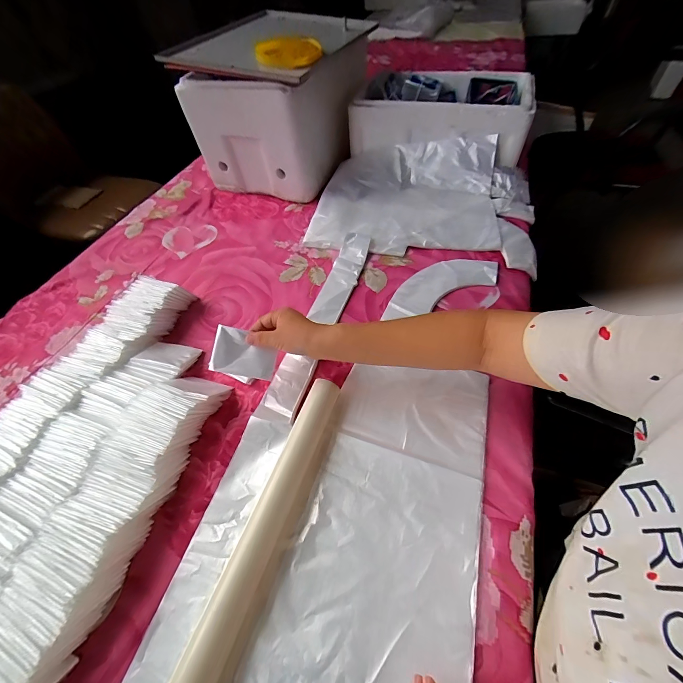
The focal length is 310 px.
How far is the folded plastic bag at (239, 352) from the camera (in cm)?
43.0
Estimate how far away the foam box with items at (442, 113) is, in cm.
79.3
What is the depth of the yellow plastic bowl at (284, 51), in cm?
62.9
